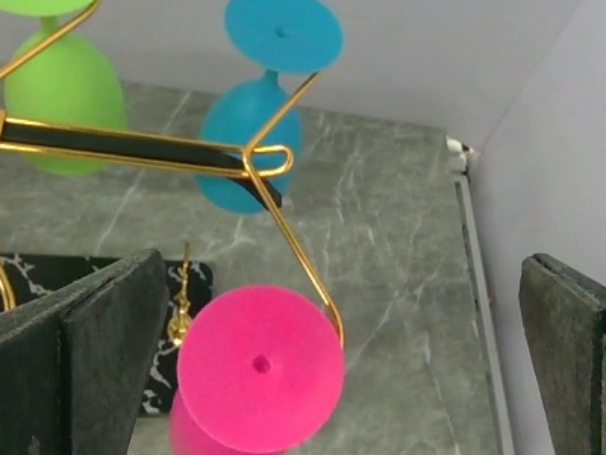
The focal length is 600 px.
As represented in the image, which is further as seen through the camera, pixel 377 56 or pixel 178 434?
pixel 377 56

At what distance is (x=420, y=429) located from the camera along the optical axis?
55.2 centimetres

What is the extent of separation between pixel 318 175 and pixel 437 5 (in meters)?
0.227

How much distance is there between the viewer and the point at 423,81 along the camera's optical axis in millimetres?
684

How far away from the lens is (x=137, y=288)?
0.136 m

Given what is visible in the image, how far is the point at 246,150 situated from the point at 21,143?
0.110 metres

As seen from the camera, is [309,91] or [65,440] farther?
[309,91]

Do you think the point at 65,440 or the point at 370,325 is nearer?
the point at 65,440

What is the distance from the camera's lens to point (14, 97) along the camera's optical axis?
0.422 meters

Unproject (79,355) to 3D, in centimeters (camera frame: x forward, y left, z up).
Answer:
(11.0, 3.9, -2.2)

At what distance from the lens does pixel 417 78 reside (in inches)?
26.75

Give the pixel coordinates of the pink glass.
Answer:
[256, 369]

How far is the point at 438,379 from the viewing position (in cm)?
58.1

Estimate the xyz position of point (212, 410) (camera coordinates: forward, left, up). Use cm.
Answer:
(25.9, 3.7, -7.6)

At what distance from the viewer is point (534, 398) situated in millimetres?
574

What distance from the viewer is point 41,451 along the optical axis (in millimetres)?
99

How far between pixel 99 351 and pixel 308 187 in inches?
22.13

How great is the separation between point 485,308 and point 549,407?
544 mm
